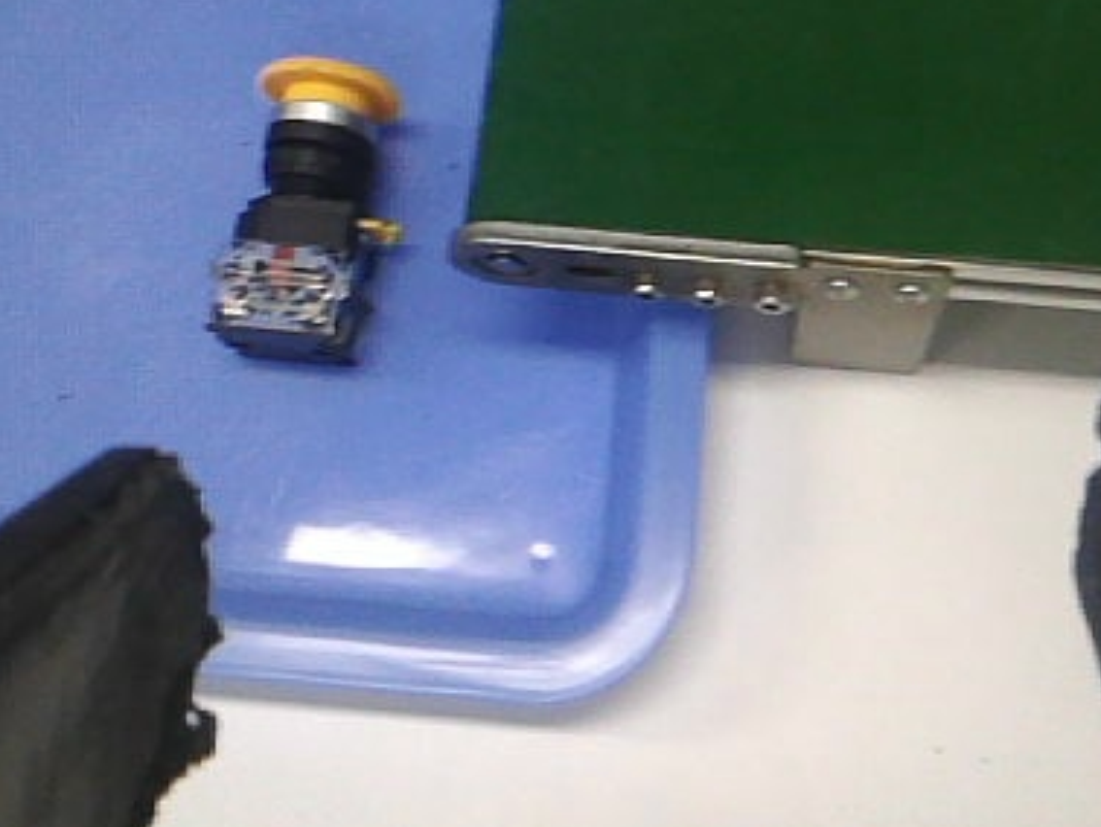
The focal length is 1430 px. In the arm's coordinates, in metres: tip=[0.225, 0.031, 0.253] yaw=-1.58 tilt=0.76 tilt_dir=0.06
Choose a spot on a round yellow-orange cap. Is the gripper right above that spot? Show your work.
Round yellow-orange cap: pixel (298, 77)
Where the gripper would land: (676, 752)
Gap right in the picture ~ -0.100 m
Gap up in the picture ~ 0.162 m
Picture right, in the arm's axes = (cos(yaw), sin(yaw)) = (cos(-1.58), sin(-1.58)) = (-0.009, -1.000)
Picture up, in the arm's axes = (-sin(yaw), cos(yaw)) = (1.000, -0.009)
Move = gap right * picture right + gap up * picture up = -0.100 * (-0.009, -1.000) + 0.162 * (1.000, -0.009) = (0.163, 0.099) m
New position = tip + move = (0.225, 0.031) + (0.163, 0.099) = (0.388, 0.130) m
Distance to move = sqrt(0.163**2 + 0.099**2) = 0.191 m
Lined up (within 0.02 m)? 0.191 >= 0.02, so no
